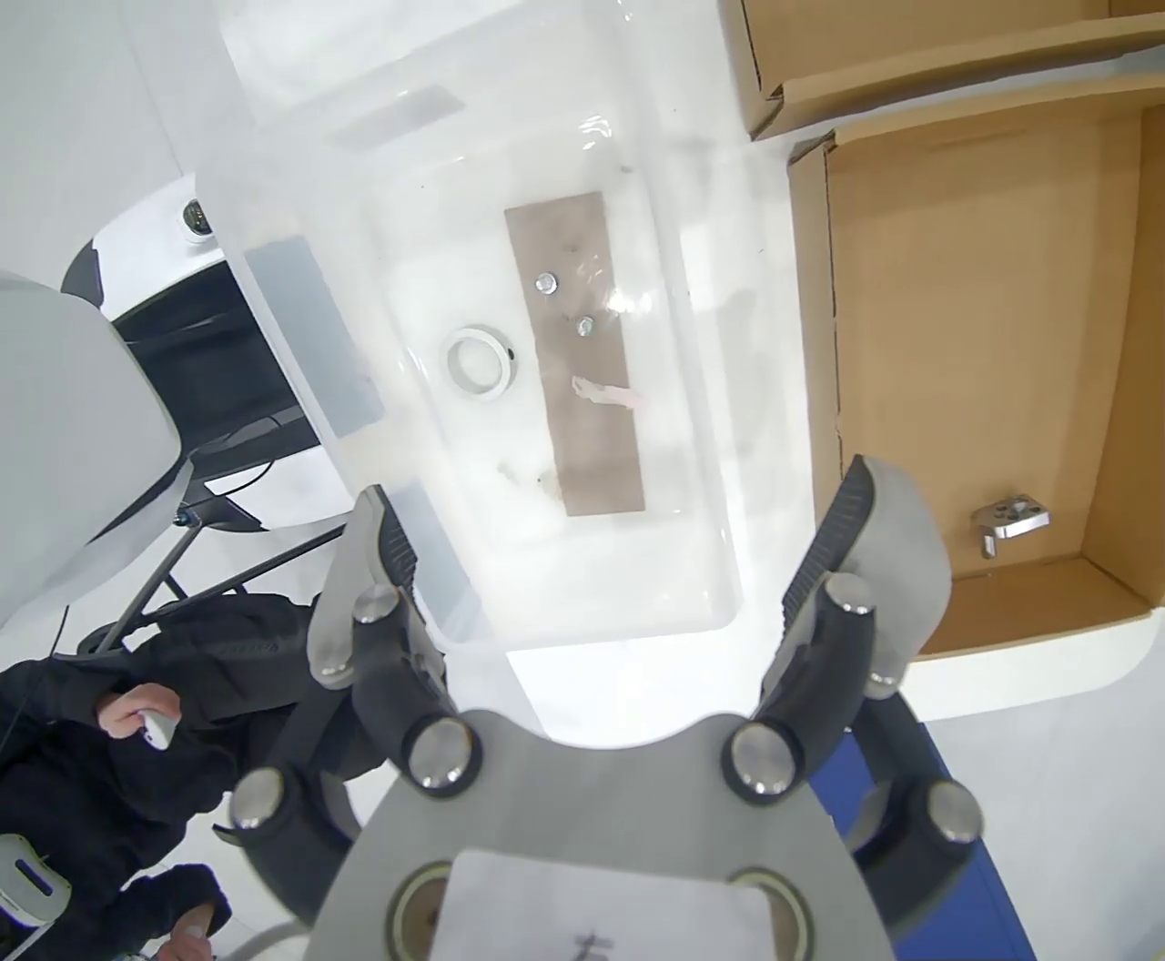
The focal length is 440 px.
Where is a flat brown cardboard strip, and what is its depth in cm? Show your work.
Pixel: (584, 410)
Opposite edges: (552, 200), (612, 512)
Apparent span = √((612 - 552)² + (512 - 200)²) = 318 px
Real span ≈ 21.4 cm
Distance from the camera = focal length · real span / apparent span = 440 · 21.4 / 318 = 29.6 cm
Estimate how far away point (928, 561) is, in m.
0.087
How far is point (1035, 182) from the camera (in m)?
0.223
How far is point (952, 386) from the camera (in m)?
0.274
